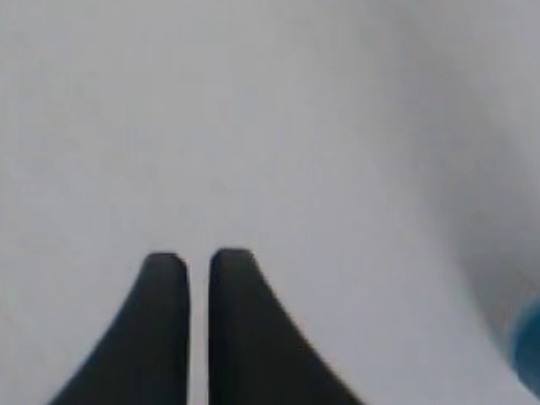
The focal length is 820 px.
Prompt: 1 inch: is point (170, 382) farther than that from the camera? Answer yes or no.
Response: yes

Prompt: 30 inches: is point (415, 170) farther than that from the camera? Answer yes or no.
Response: no

Prompt: 30 inches: is point (379, 240) farther than that from the camera? Answer yes or no.
Response: no

Prompt: 17 inches: is point (64, 44) farther than that from the camera? Answer yes or no.
Response: no

Prompt: 20 inches: is point (74, 364) farther than that from the camera? Answer yes or no.
Response: no

